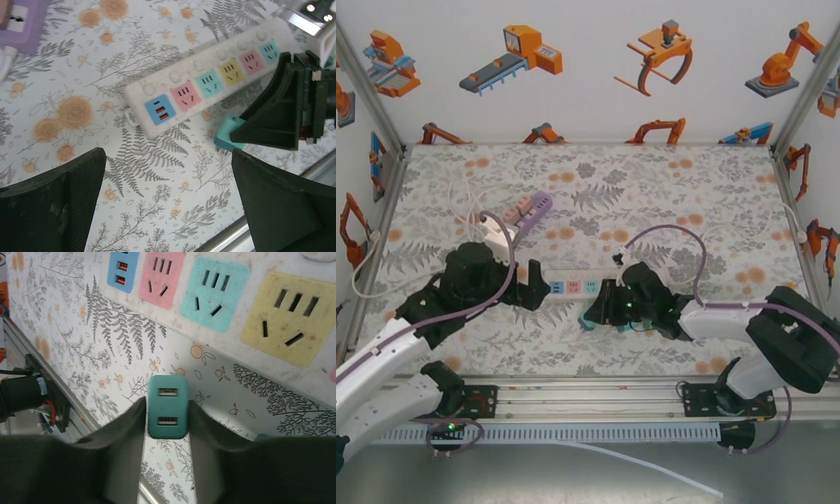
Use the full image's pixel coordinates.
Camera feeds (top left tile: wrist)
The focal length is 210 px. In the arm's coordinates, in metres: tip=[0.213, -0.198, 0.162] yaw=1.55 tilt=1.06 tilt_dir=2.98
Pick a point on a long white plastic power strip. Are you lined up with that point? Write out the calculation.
Long white plastic power strip: pixel (210, 84)
Spot straight below the gripper: (143, 157)
Gap right in the image ≈ 0.091 m
Gap up in the image ≈ 0.106 m
Image right, in the arm's axes = (cos(yaw), sin(yaw)) = (cos(1.55), sin(1.55)) = (0.021, 1.000)
Image up, in the arm's axes = (-sin(yaw), cos(yaw)) = (-1.000, 0.021)
Move = gap right * image right + gap up * image up = 0.091 * (0.021, 1.000) + 0.106 * (-1.000, 0.021) = (-0.104, 0.093) m
Target = tip + move = (0.213, -0.198) + (-0.104, 0.093) = (0.109, -0.105) m
Length of the move = sqrt((-0.104)^2 + 0.093^2) = 0.140 m
Lined up (within 0.02 m)? 0.140 >= 0.02, so no
